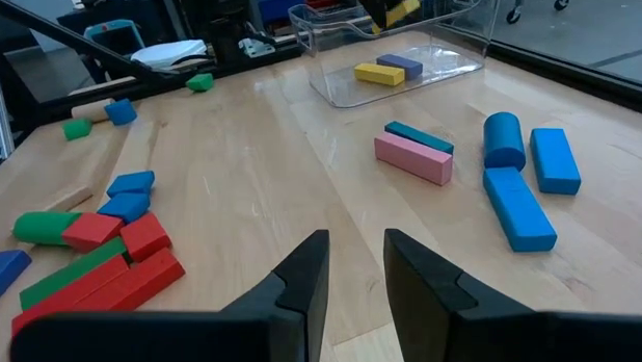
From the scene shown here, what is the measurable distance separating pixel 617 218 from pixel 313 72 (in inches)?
14.60

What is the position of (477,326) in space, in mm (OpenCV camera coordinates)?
(25, 23, 52)

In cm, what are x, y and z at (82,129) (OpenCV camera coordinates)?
(-36.2, -7.8, 51.3)

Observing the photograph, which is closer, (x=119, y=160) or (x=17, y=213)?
(x=17, y=213)

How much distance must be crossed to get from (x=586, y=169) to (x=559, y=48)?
3055mm

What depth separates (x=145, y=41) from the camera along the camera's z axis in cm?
221.1

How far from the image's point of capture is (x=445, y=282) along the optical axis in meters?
0.069

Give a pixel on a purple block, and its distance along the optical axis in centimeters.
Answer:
(401, 65), 46.6 centimeters

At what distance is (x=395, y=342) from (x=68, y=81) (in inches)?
152.05

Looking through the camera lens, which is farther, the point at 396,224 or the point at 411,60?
the point at 411,60

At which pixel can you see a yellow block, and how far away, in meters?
(379, 73), 0.463 meters

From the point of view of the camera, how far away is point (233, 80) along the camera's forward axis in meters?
0.608

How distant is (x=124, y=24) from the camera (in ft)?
6.734

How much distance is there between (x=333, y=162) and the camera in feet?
1.119

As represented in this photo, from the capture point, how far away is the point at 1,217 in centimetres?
36.7

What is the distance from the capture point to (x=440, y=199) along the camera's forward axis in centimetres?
27.2

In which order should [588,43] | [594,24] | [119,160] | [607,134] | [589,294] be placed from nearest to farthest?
[589,294]
[607,134]
[119,160]
[588,43]
[594,24]

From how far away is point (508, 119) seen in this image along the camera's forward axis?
297 mm

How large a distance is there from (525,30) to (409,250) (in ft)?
12.443
